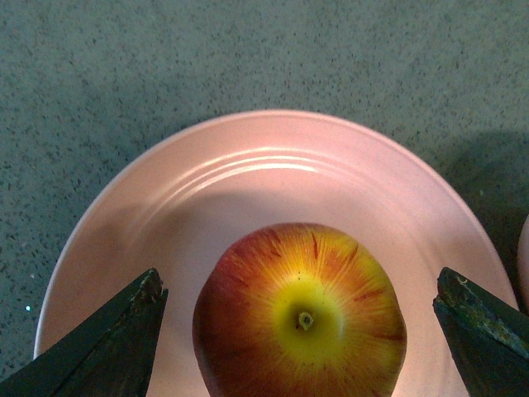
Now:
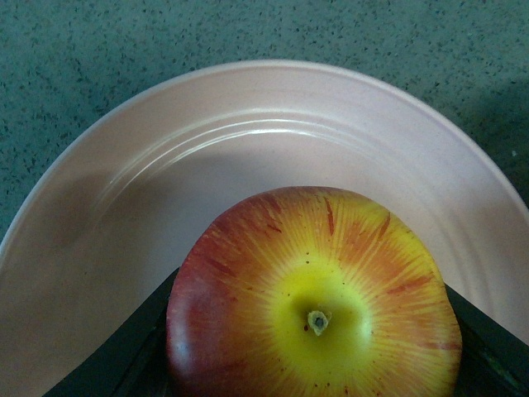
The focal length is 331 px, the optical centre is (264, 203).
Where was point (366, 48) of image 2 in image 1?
[360, 100]
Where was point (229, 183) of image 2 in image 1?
[244, 208]
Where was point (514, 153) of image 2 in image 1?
[482, 192]
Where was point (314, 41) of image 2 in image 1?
[317, 92]
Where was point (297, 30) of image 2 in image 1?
[303, 82]
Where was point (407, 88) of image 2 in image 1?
[393, 134]
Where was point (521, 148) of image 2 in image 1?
[488, 188]
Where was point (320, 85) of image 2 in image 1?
[323, 131]
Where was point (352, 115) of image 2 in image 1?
[348, 156]
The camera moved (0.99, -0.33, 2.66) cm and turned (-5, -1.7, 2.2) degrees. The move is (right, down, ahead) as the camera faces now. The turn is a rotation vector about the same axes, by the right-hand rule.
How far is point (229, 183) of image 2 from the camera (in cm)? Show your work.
Same point in image 1: (244, 208)
Lens distortion: small
Without the rotation = (244, 208) rotated by (5, 1.7, -2.2) degrees = (253, 180)
Disparity in x = 253 - 229 = 24 px
Pixels from centre = 253 - 264 = -11 px
Depth = (focal length * move right - pixels from centre * move ahead) / disparity = (331 * 0.99 - (-11) * 2.66) / 24 = (327.69 - (-29.26)) / 24 = 356.95 / 24 = 14.9 cm
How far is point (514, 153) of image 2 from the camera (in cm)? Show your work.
Same point in image 1: (482, 192)
Lens distortion: small
Without the rotation = (482, 192) rotated by (5, 1.7, -2.2) degrees = (497, 154)
Disparity in x = 497 - 514 = -17 px
Pixels from centre = 497 - 264 = 233 px
Depth = (focal length * move right - pixels from centre * move ahead) / disparity = (331 * 0.99 - 233 * 2.66) / (-17) = (327.69 - 619.78) / (-17) = -292.09 / (-17) = 17.2 cm
